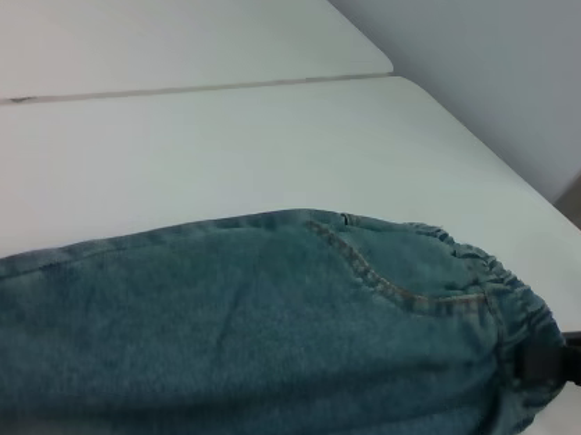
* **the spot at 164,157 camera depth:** 487 millimeters
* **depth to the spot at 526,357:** 464 millimeters
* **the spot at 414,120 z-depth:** 750 millimeters
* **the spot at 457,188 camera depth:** 687 millimeters
